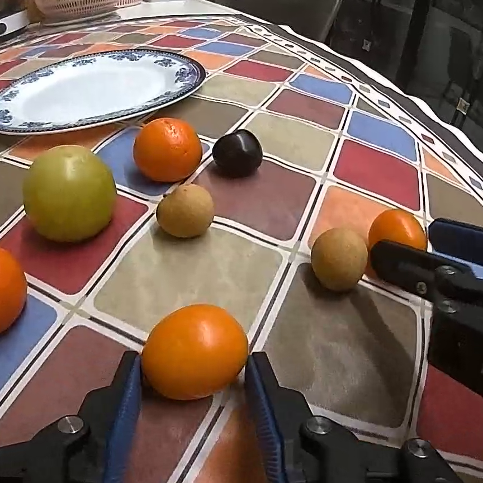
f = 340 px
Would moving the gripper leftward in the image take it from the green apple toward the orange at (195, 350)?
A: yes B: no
B
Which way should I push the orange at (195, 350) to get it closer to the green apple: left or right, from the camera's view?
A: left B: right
A
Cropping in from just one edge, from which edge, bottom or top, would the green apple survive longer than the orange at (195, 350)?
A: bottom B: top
A
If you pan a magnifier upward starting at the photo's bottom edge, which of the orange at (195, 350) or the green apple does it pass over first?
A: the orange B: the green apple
A
